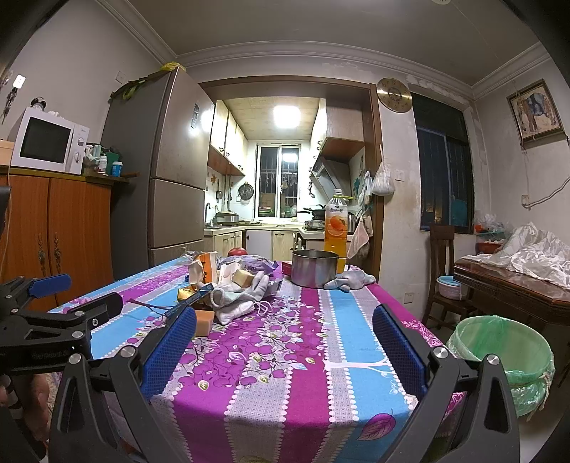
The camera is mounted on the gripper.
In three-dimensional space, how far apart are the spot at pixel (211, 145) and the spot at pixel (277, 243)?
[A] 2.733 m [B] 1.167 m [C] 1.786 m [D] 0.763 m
C
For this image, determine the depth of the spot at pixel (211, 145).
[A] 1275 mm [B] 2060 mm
B
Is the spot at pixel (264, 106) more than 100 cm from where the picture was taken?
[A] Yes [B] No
A
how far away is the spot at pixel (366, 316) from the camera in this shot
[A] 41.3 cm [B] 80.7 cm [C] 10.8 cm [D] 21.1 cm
A
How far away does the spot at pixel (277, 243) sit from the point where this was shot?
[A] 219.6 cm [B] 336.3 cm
B
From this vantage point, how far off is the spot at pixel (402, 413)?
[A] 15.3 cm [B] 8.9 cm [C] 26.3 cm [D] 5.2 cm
A
